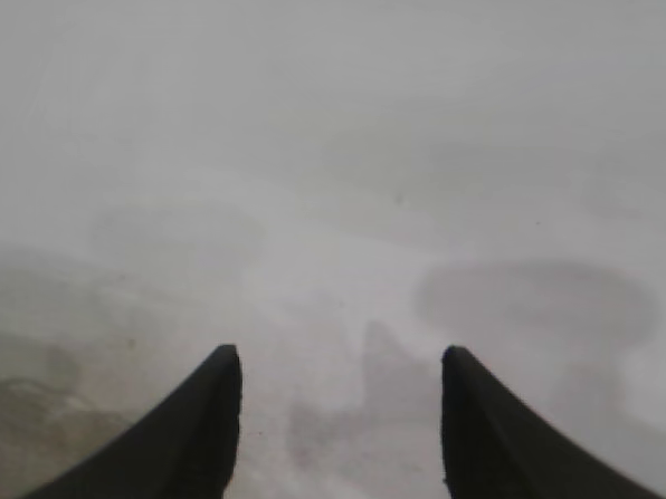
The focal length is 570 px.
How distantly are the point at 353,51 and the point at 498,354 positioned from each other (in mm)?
177

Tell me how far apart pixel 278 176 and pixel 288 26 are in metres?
0.092

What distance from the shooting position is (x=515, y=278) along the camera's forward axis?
0.857 ft

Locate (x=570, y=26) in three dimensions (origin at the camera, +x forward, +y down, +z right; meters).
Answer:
(0.276, -0.108, 0.115)

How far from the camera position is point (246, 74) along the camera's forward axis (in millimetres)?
335

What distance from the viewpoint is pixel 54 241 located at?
1.164 feet

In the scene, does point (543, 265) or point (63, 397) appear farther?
point (63, 397)

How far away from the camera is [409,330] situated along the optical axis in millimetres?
273

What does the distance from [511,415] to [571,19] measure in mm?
247

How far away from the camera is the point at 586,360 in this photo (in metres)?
0.245

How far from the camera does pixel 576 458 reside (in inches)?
3.19

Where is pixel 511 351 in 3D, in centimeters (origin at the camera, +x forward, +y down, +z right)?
(25.5, 4.5, 7.9)

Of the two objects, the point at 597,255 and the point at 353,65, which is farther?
the point at 353,65

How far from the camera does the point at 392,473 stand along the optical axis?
0.861ft

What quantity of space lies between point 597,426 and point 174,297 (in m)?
0.217

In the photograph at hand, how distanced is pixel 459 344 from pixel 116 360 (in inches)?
7.40

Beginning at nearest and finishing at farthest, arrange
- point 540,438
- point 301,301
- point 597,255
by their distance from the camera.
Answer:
point 540,438
point 597,255
point 301,301

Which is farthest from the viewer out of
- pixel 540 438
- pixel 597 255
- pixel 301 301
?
pixel 301 301

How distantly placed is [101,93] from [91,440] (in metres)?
0.210

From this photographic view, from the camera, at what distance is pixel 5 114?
1.289ft

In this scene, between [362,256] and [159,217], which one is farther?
[159,217]

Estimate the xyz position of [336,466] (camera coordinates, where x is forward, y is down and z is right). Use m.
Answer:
(0.272, 0.102, 0.002)

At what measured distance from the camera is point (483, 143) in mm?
278
